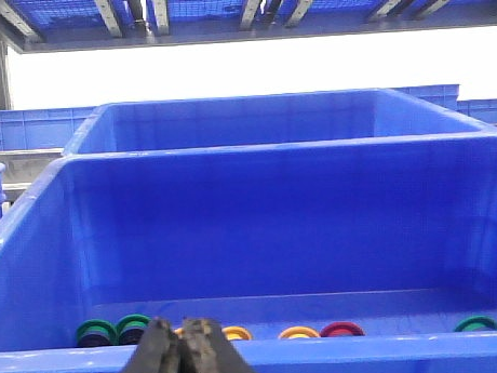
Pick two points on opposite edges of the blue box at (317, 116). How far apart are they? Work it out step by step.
True size ≈ 42.8 cm
Endpoints: (78, 130), (446, 109)
Size in the image = sqrt((446 - 78)^2 + (130 - 109)^2) = 369 px
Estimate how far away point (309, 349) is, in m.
0.208
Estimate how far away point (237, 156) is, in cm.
49.1
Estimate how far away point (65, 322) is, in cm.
44.8
